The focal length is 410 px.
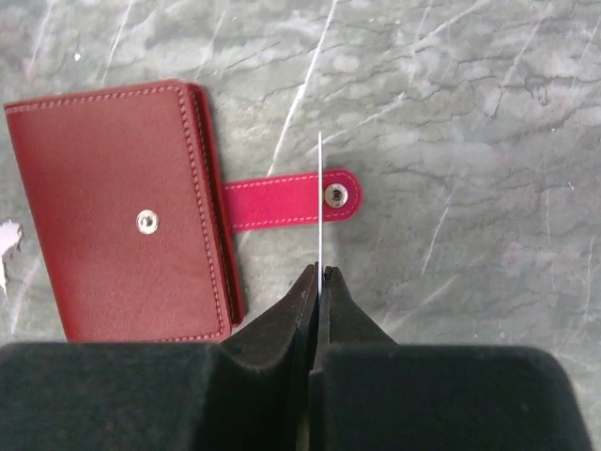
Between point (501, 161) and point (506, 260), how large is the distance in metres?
0.043

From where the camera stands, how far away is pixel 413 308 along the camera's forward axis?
0.586 ft

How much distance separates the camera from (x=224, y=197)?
6.90 inches

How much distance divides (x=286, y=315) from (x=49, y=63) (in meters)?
0.155

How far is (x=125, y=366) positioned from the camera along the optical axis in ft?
0.110

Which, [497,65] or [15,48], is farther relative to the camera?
[15,48]

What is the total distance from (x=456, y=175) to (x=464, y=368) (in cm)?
14.8

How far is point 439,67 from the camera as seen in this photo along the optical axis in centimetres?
15.8

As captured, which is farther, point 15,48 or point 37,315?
point 37,315

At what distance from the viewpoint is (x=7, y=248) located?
0.194 meters

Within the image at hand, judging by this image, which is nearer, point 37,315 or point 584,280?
point 584,280

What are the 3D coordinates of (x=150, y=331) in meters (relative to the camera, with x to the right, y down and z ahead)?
(-0.063, 0.045, 0.180)

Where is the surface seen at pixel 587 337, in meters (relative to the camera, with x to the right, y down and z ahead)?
(0.130, 0.051, 0.172)

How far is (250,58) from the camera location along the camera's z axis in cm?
16.6

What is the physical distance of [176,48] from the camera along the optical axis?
16.9cm

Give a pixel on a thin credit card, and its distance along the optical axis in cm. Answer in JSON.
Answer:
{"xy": [320, 188], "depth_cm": 16.9}

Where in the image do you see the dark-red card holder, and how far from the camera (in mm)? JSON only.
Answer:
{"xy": [112, 212], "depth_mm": 170}

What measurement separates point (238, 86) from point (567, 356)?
0.188 meters

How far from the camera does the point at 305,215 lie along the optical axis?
173mm
